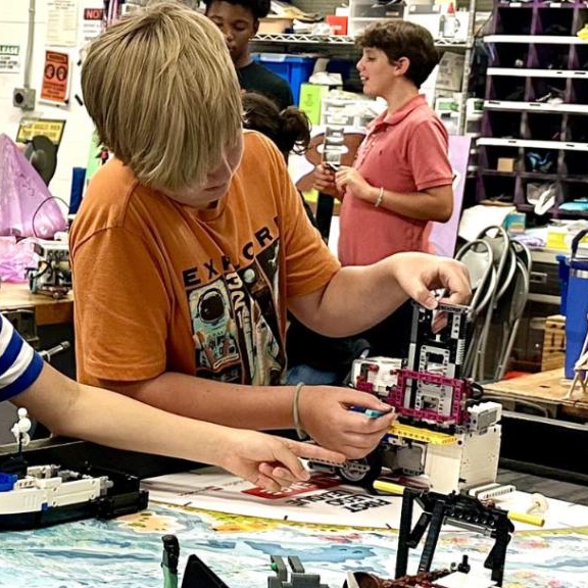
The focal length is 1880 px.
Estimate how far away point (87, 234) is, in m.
2.434
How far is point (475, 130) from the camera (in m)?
5.617
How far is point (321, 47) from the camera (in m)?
5.958
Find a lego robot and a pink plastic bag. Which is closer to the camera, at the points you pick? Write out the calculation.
Lego robot: pixel (433, 412), depth: about 235.1 cm
Pink plastic bag: pixel (13, 213), depth: about 412.7 cm
Compare the depths: 235.1 < 412.7
Closer: lego robot
